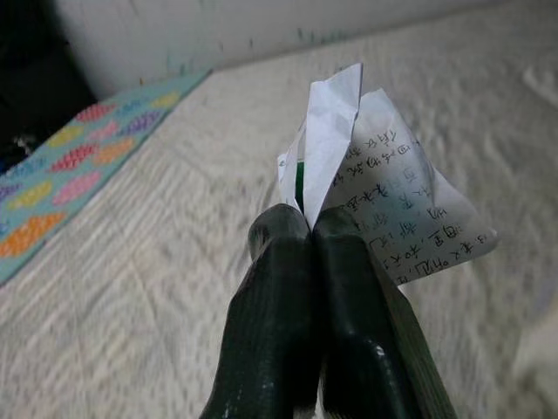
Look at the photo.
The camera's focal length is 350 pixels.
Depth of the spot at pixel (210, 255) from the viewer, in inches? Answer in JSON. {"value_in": 20.8}
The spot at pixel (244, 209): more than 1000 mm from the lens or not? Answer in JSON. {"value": false}
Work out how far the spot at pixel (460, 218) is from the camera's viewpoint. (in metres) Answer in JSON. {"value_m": 0.109}
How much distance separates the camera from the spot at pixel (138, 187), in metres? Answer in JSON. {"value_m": 0.789}
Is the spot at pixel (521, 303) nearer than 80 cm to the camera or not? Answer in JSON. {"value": true}
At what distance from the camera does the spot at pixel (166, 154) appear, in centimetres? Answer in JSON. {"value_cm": 89.1}
